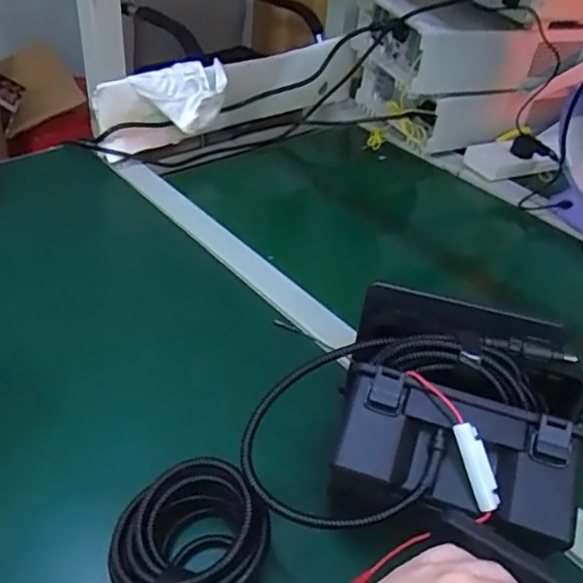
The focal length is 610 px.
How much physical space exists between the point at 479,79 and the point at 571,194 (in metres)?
0.218

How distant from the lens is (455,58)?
2.849 feet

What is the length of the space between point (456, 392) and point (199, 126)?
0.615 m

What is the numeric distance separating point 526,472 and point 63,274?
520 millimetres

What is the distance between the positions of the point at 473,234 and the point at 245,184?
39.3 cm

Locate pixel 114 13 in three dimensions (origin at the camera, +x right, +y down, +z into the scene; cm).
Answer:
(-22.7, -35.6, 78.3)

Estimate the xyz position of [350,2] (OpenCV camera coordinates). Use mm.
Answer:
(99, -485, 1027)

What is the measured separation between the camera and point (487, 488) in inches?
15.71

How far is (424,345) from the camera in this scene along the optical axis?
0.443 meters

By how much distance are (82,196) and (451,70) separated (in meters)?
0.543

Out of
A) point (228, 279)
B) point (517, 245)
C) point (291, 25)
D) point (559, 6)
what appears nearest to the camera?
point (228, 279)

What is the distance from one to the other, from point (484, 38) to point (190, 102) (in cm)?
42.4

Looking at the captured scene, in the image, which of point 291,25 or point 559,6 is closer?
point 559,6

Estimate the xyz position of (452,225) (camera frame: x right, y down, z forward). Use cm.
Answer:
(26.7, -10.9, 101.2)

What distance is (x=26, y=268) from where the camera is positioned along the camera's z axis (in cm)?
67.4

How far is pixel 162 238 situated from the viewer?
74.5 cm

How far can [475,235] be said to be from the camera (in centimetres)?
103.5

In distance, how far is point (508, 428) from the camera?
0.422 m

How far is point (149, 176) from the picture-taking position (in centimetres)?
85.9

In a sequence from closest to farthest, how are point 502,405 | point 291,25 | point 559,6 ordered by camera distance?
point 502,405 → point 559,6 → point 291,25

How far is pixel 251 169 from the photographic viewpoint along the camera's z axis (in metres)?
0.999

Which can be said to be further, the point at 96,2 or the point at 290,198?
the point at 290,198

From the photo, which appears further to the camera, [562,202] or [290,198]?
[290,198]
